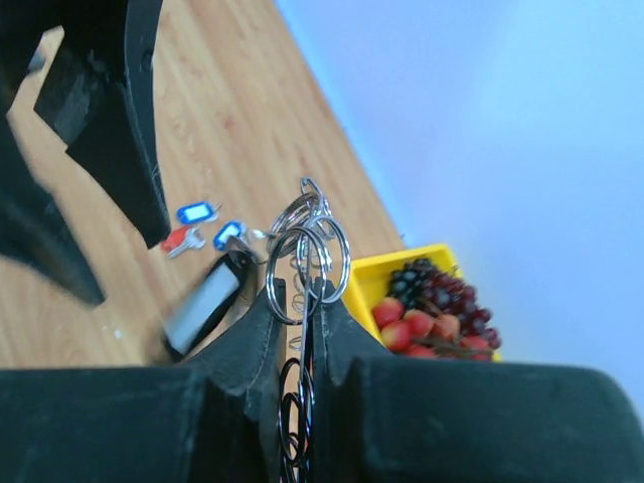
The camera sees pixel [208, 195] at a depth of 538mm.
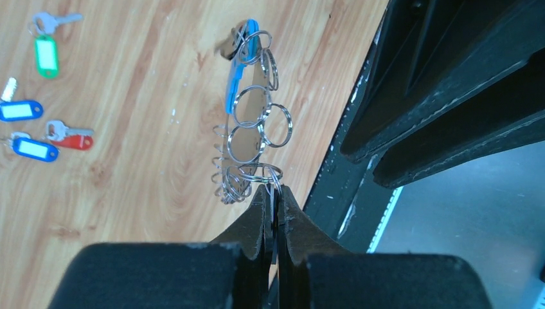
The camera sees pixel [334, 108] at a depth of 389mm.
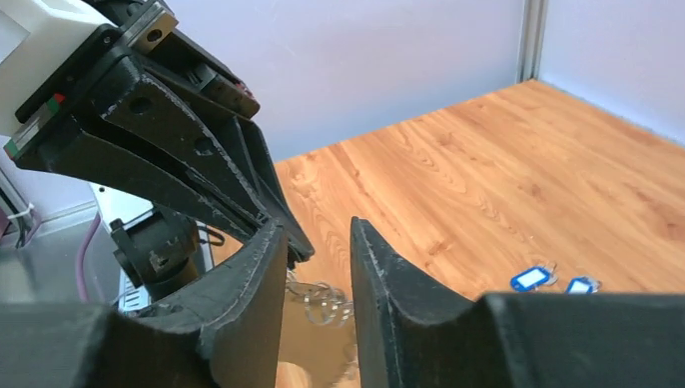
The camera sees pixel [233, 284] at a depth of 87mm.
